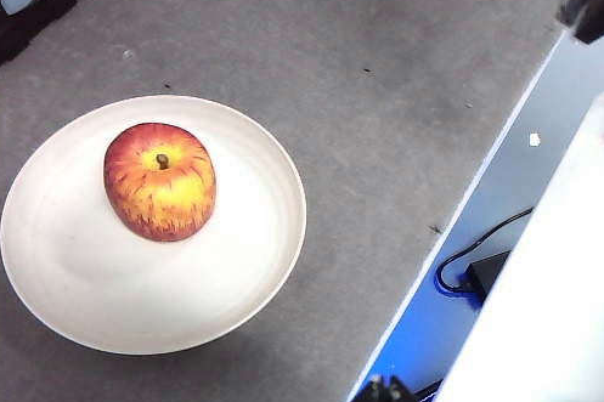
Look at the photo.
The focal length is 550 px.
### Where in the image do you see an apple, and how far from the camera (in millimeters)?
x=161, y=180, 360 millimeters

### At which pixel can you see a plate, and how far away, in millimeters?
x=96, y=284, 377 millimeters

